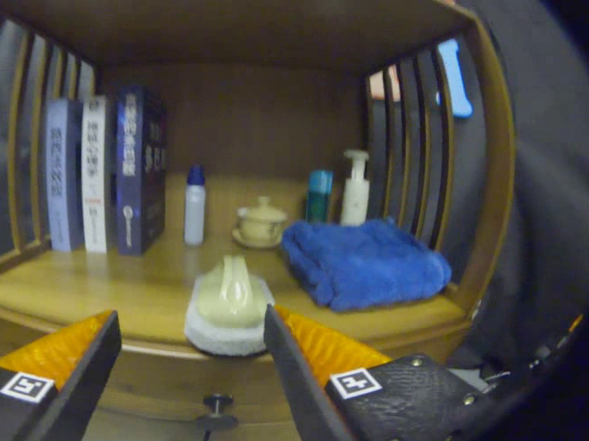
(1) Is it the pump bottle near 354,187 or the small dark knob near 218,405 that's farther from the camera?
Solution: That would be the pump bottle.
(2) Is it the saucer near 257,245 or the wooden countertop near 82,295 that's farther from the camera?
Solution: That would be the saucer.
(3) Is it the spot at pixel 221,393 or the spot at pixel 427,284 that's farther from the camera?
Solution: That would be the spot at pixel 427,284.
(4) Is it the folded blue towel near 363,264 or the teal bottle near 319,194 that's farther from the camera?
Solution: That would be the teal bottle.
(5) Is it the spot at pixel 158,295 or the blue cap near 196,176 that's farther from the camera?
Solution: That would be the blue cap near 196,176.
